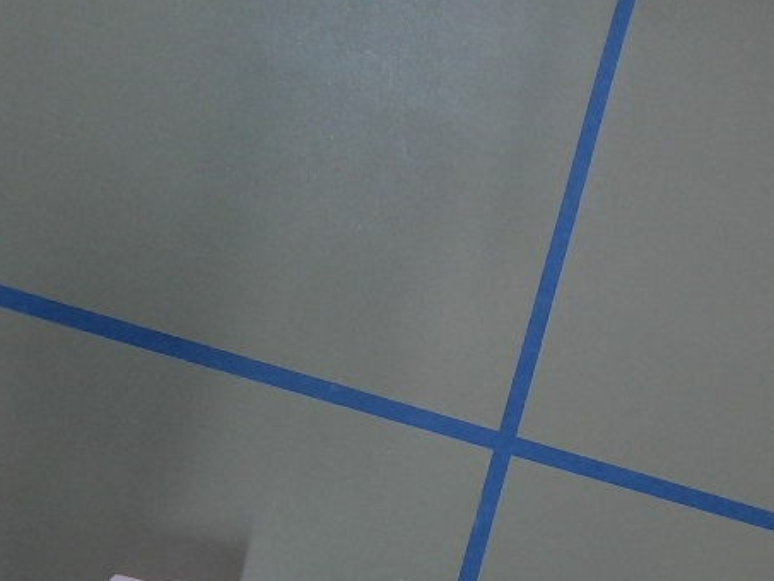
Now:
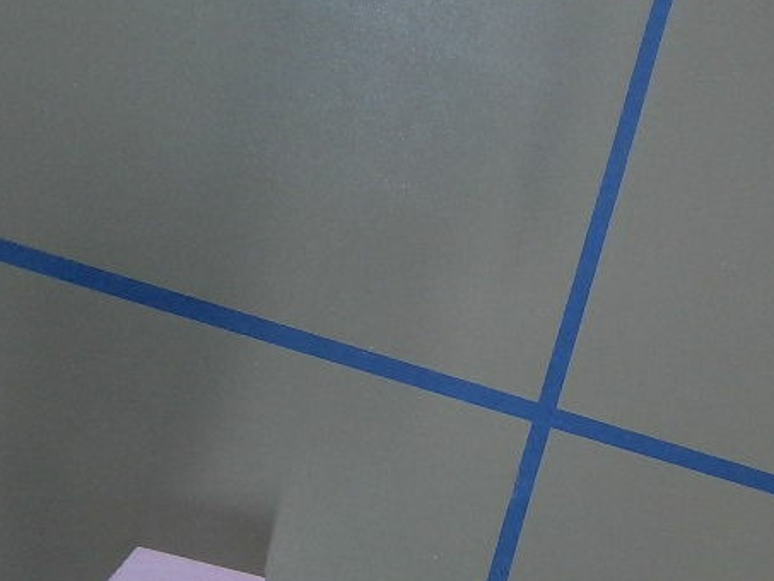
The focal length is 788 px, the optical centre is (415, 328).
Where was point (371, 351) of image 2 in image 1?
[339, 384]
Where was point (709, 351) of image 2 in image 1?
[661, 380]
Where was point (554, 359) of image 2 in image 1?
[513, 390]
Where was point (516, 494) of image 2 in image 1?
[479, 519]
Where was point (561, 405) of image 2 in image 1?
[520, 434]
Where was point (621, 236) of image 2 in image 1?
[575, 273]
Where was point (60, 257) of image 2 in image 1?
[43, 297]
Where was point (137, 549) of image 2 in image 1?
[115, 576]
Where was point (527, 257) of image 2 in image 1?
[486, 293]
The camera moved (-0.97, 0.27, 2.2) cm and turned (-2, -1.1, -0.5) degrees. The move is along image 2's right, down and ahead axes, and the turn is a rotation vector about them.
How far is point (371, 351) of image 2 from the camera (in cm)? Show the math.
Same point in image 1: (339, 384)
Lens distortion: small
Without the rotation = (339, 384) rotated by (2, 1.1, 0.5) degrees = (354, 356)
Disparity in x = 354 - 371 = -17 px
Pixels from centre = 354 - 415 = -61 px
Depth = (focal length * move right - pixels from centre * move ahead) / disparity = (788 * (-0.97) - (-61) * 2.2) / (-17) = (-764.36 - (-134.2)) / (-17) = -630.16 / (-17) = 37.1 cm
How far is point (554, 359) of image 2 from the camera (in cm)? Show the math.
Same point in image 1: (513, 390)
Lens distortion: small
Without the rotation = (513, 390) rotated by (2, 1.1, 0.5) degrees = (528, 363)
Disparity in x = 528 - 554 = -26 px
Pixels from centre = 528 - 415 = 113 px
Depth = (focal length * move right - pixels from centre * move ahead) / disparity = (788 * (-0.97) - 113 * 2.2) / (-26) = (-764.36 - 248.6) / (-26) = -1012.96 / (-26) = 39.0 cm
